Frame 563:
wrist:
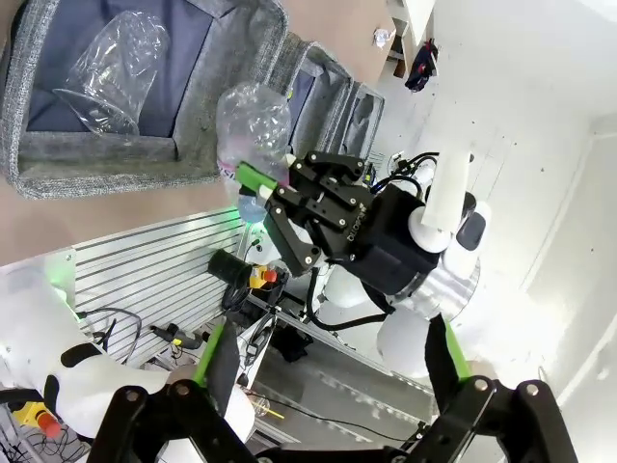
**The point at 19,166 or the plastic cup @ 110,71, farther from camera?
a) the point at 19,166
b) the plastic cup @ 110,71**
b)

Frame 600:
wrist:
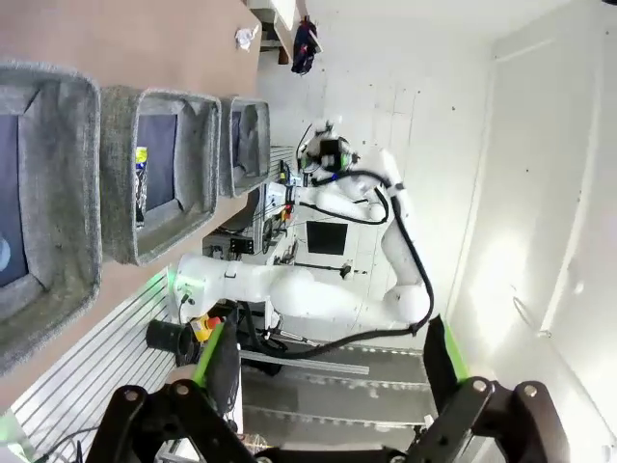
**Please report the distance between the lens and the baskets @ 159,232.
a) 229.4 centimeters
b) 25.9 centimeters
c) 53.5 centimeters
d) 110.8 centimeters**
c)

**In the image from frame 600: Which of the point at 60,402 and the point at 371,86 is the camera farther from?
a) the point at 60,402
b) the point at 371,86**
b)

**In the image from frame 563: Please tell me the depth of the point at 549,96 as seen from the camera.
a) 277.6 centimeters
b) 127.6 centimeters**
a)

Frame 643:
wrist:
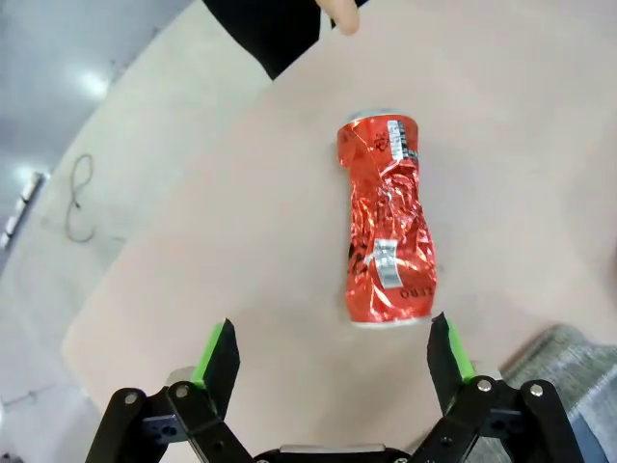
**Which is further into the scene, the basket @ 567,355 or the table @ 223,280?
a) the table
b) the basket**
a)

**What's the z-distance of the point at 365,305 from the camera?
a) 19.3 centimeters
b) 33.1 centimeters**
a)

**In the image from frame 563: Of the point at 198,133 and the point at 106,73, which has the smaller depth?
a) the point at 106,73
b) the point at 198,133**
a)

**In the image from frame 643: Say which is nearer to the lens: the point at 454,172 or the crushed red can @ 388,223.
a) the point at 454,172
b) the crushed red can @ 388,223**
b)

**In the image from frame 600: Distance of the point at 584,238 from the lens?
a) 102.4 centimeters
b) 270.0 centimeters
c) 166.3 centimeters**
c)

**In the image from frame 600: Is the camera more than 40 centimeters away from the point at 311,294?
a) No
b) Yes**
b)

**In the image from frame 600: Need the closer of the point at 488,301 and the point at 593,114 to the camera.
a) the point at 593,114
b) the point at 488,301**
a)

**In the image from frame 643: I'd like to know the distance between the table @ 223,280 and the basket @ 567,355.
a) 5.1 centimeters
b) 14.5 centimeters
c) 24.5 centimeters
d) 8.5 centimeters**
c)

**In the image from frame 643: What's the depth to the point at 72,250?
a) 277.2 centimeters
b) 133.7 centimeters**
b)

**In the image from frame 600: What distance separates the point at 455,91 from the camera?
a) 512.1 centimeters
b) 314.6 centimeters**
b)

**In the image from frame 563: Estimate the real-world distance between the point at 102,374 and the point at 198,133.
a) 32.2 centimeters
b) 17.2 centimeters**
a)

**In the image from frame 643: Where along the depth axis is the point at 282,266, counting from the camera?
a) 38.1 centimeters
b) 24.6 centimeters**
b)

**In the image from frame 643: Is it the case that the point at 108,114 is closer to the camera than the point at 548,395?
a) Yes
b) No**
b)

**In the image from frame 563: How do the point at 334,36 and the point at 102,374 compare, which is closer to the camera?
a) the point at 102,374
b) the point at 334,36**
a)

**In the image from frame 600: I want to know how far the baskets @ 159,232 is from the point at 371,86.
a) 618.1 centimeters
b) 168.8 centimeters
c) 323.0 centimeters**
c)

